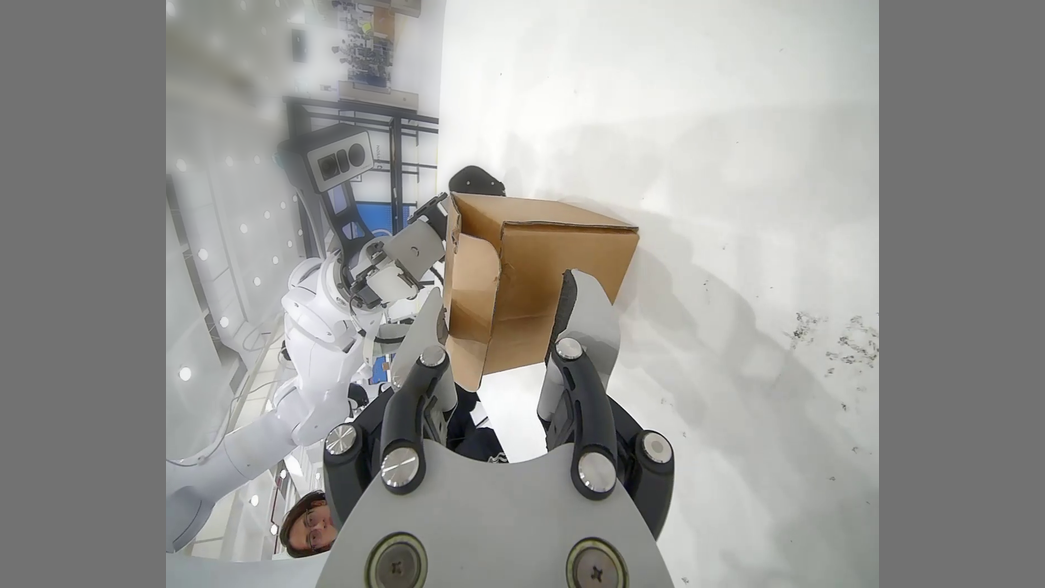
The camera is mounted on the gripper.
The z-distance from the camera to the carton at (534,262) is 11.9 cm.
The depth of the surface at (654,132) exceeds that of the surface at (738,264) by 2.6 cm.
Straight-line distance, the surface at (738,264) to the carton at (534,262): 8.2 cm.
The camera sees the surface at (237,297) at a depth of 413.0 cm.
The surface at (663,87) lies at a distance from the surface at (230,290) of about 584.4 cm.
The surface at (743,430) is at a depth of 10.1 cm.
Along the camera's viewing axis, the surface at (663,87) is 11.8 cm out.
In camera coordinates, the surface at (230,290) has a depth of 401.6 cm.
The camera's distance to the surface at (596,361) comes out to 9.1 cm.
